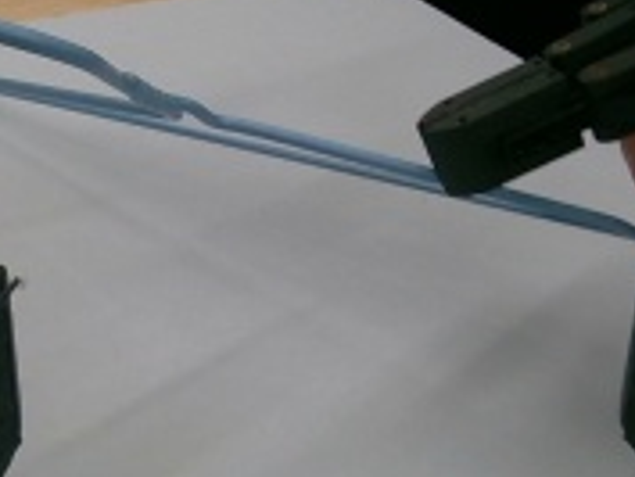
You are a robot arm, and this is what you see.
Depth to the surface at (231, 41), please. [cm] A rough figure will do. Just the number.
46
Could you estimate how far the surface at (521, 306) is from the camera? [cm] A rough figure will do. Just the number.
34
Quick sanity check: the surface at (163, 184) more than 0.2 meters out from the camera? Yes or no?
yes
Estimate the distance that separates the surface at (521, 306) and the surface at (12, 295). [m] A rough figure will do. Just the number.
0.21
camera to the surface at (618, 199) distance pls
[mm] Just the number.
435
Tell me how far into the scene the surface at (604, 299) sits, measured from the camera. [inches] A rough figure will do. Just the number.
14
